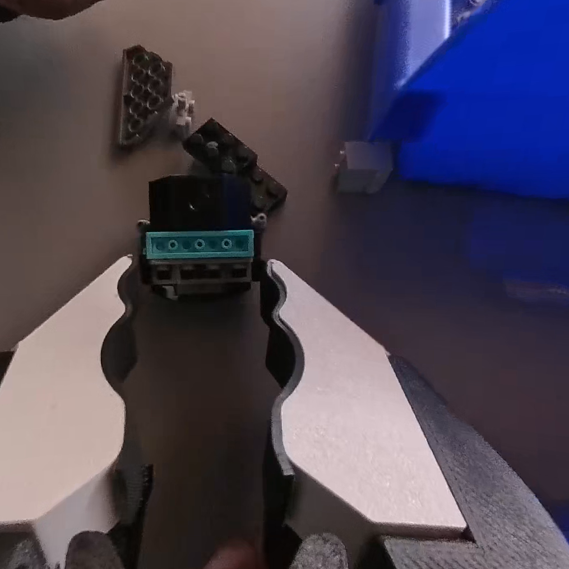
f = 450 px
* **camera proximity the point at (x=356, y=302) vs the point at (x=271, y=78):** the point at (x=356, y=302)
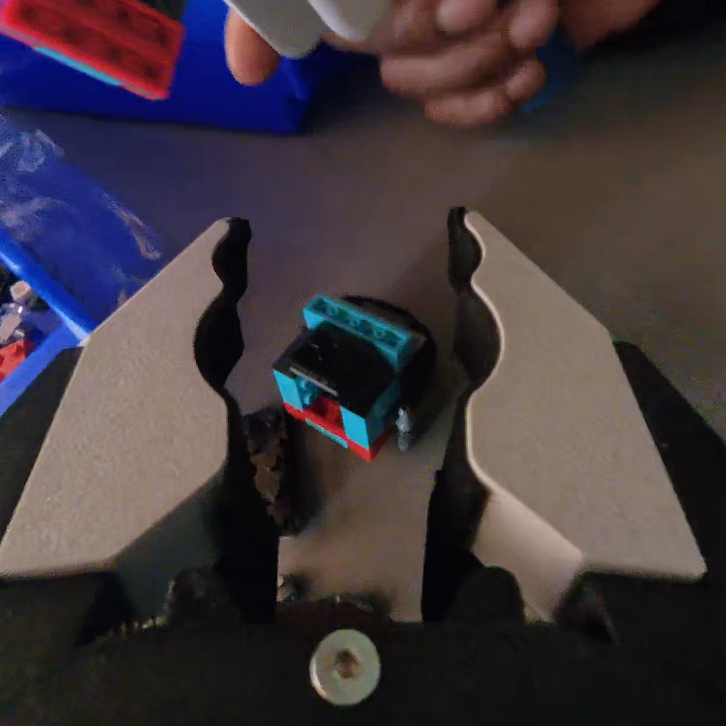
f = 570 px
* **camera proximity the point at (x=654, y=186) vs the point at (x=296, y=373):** the point at (x=296, y=373)
